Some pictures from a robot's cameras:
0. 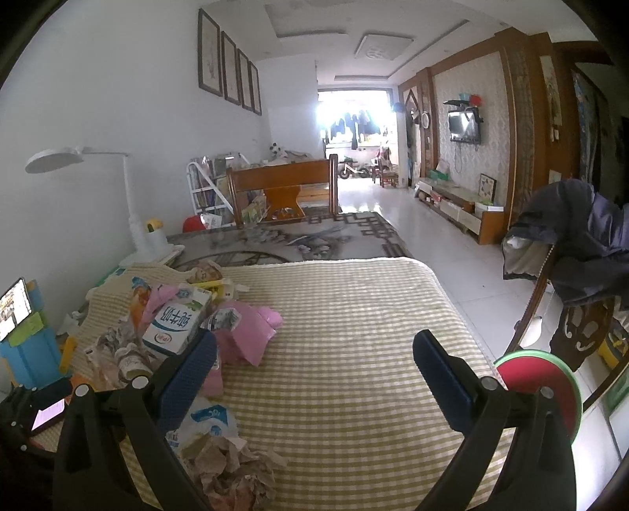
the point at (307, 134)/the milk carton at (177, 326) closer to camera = The milk carton at (177, 326)
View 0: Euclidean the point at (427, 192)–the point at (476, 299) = 240 cm
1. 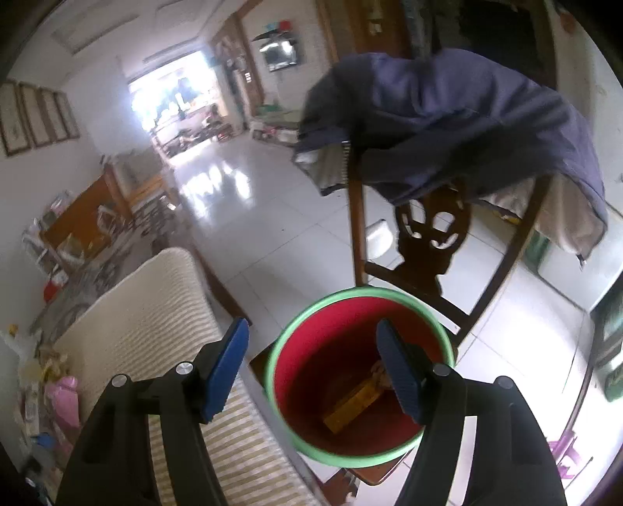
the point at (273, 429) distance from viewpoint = 18 cm
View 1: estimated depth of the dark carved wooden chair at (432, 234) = 43 cm
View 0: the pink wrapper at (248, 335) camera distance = 27 cm
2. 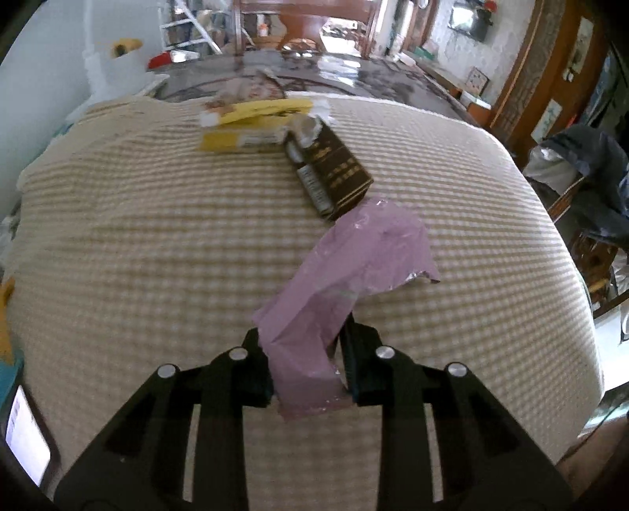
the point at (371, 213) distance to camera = 11 cm
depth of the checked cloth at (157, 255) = 15 cm
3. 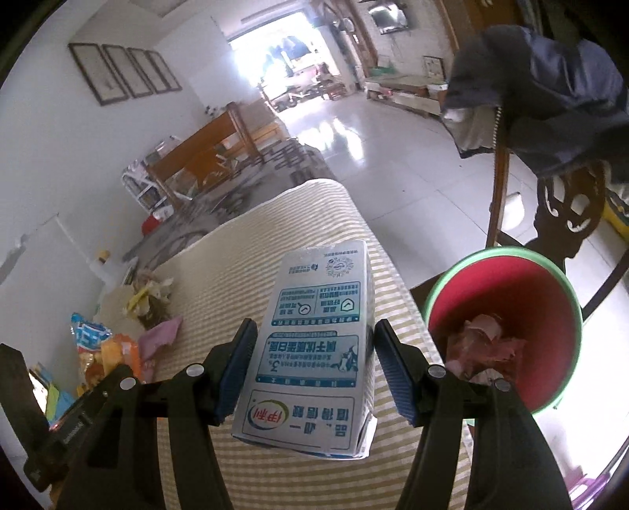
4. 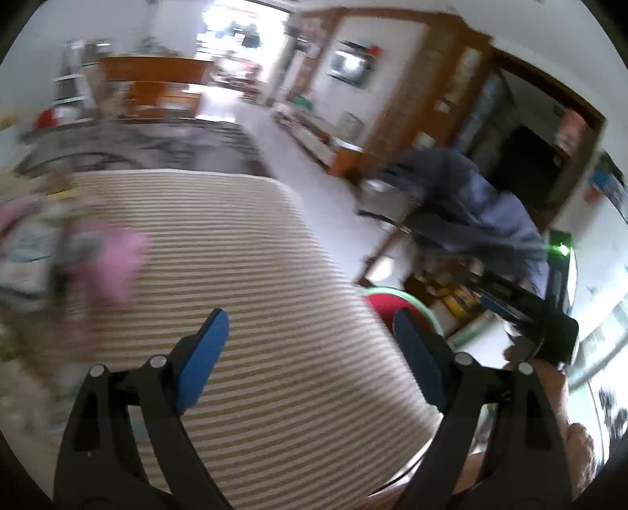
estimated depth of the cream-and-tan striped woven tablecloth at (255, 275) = 29 cm
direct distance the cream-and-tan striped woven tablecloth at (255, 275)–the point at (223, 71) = 521 cm
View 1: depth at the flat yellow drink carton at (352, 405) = 37 cm
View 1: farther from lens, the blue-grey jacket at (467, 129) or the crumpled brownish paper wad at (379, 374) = The crumpled brownish paper wad
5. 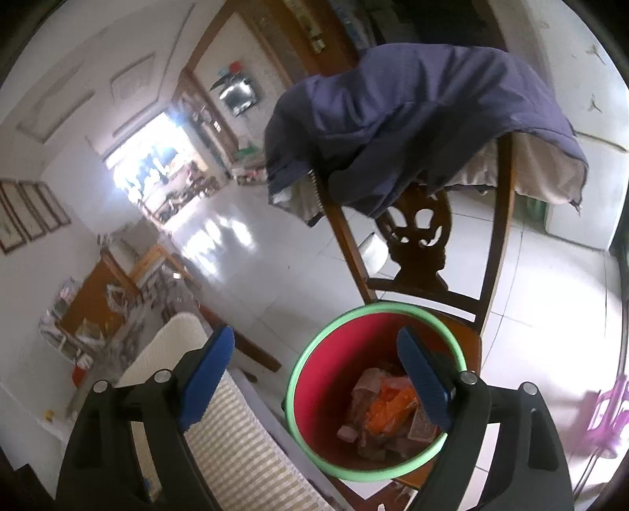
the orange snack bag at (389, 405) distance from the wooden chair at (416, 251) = 30 cm
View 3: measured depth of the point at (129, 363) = 15 cm
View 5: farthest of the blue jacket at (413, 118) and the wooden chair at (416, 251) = The wooden chair
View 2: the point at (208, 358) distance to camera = 12 cm
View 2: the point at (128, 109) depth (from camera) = 23 cm
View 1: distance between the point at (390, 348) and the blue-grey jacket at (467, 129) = 31 cm
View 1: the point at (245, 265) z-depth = 148 cm
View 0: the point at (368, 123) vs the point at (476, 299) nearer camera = The point at (476, 299)
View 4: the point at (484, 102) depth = 155 cm
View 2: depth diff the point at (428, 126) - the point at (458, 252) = 12 cm
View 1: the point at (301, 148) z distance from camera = 51 cm
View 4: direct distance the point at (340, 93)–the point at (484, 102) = 194 cm
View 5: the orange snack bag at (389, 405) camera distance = 28 cm
